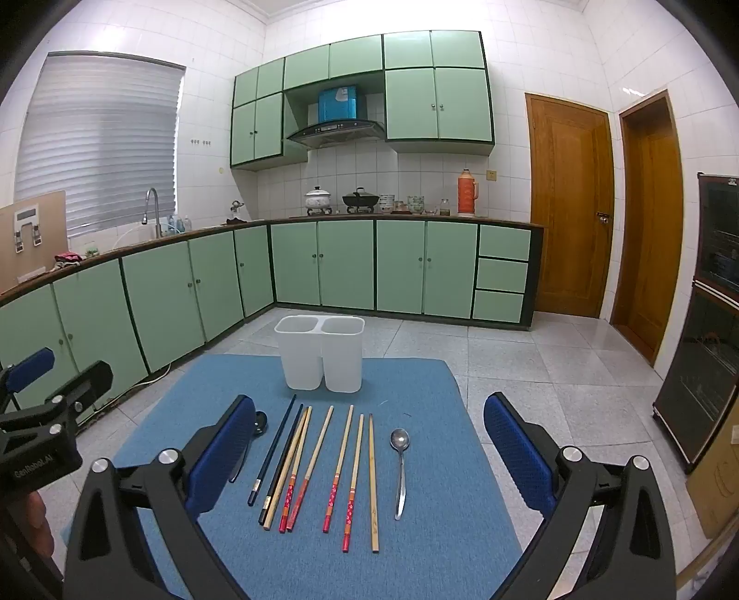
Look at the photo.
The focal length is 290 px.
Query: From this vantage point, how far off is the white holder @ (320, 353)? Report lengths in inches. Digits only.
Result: 18.8
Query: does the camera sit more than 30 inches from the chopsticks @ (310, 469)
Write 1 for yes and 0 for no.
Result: 0
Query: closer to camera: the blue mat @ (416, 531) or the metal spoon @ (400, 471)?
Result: blue mat
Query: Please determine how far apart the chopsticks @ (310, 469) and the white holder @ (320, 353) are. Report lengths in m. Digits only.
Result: 0.203
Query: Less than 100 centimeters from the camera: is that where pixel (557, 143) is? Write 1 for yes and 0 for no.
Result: 0
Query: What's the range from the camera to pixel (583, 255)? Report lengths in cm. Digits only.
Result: 201.5
